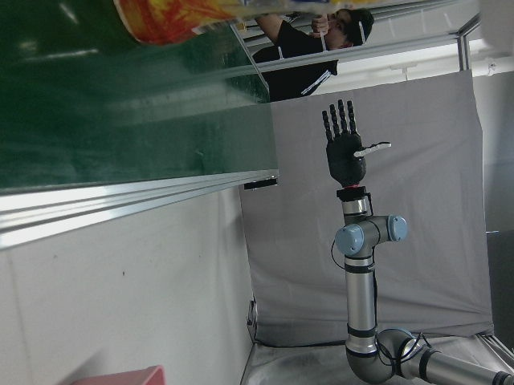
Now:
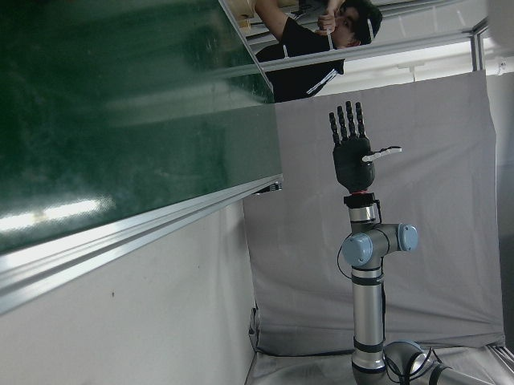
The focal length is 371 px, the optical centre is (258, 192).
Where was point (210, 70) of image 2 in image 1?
[212, 67]
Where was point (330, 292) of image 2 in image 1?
[325, 284]
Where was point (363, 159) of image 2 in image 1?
[354, 154]
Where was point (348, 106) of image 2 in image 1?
[341, 104]
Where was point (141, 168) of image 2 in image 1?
[162, 142]
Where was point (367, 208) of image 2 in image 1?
[359, 201]
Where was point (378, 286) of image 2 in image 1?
[370, 274]
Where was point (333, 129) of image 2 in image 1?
[326, 126]
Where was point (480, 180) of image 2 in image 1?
[468, 175]
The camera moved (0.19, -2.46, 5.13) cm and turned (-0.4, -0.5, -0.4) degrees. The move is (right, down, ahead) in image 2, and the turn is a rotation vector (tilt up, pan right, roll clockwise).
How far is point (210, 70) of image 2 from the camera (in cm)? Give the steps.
Same point in image 1: (212, 67)
Lens distortion: small
Corrected for the turn = (212, 67) rotated by (0.4, 0.5, 0.4) degrees = (216, 64)
Parallax in x = 216 - 210 = 6 px, too small to triangulate
Depth by eye: about 40.6 cm
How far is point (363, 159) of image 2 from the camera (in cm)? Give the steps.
Same point in image 1: (354, 154)
Lens distortion: small
Corrected for the turn = (354, 154) rotated by (0.4, 0.5, 0.4) degrees = (358, 152)
Parallax in y = 152 - 159 = -7 px, too small to triangulate
Depth by eye: about 104.2 cm
